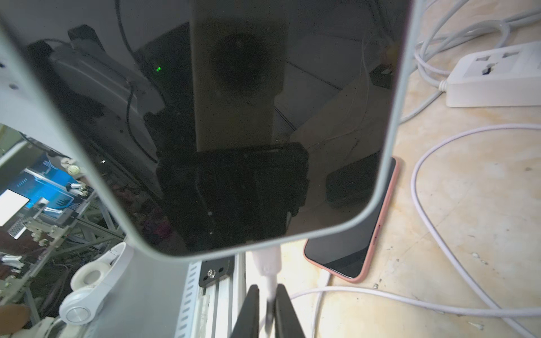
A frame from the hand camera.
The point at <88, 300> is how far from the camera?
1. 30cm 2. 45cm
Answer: 2.
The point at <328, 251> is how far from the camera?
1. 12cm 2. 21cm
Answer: 2.
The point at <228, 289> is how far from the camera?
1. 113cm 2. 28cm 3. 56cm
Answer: 2.
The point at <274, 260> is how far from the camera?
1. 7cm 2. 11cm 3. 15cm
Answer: 1.
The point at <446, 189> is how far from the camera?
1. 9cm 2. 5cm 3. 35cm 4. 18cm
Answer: 4.
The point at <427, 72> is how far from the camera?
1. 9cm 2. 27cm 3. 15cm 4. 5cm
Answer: 2.
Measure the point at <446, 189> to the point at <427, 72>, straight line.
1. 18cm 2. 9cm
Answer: 1.
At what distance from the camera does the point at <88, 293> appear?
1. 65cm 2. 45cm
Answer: 2.
